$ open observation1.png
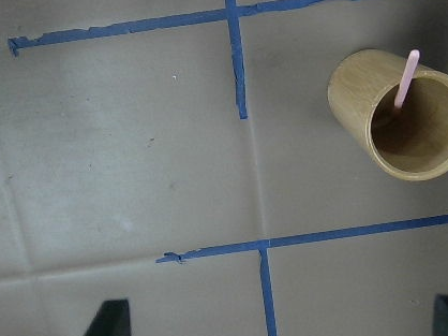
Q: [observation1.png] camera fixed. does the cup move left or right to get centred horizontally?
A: Left.
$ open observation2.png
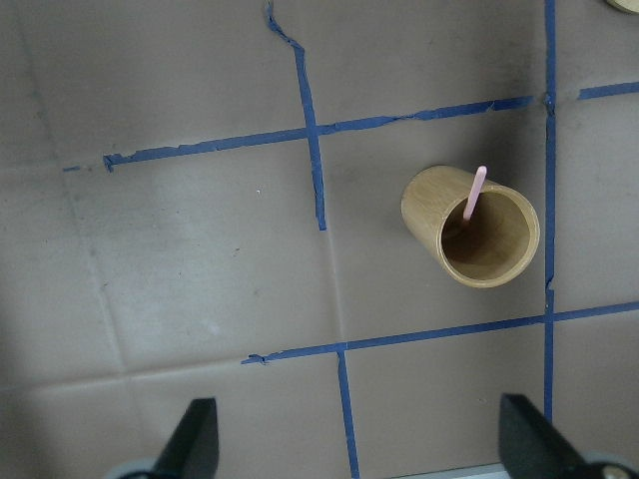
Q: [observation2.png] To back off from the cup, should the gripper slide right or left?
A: Left.
